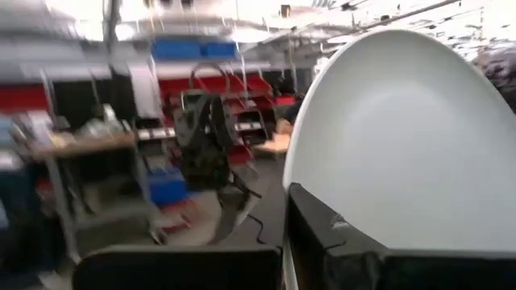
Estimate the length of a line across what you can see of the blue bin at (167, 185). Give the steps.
Real span: about 34.2 cm
Opposite edges: (165, 168), (171, 203)
Apparent span = sqrt((171 - 165)^2 + (203 - 168)^2) = 36 px
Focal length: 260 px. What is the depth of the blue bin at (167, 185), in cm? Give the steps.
Depth = focal length * real span / apparent span = 260 * 34.2 / 36 = 247.0 cm
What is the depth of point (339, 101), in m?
0.146
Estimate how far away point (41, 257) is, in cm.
183.9
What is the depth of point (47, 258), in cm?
184.9
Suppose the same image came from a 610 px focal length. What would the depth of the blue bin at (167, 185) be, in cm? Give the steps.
Depth = focal length * real span / apparent span = 610 * 34.2 / 36 = 579.5 cm
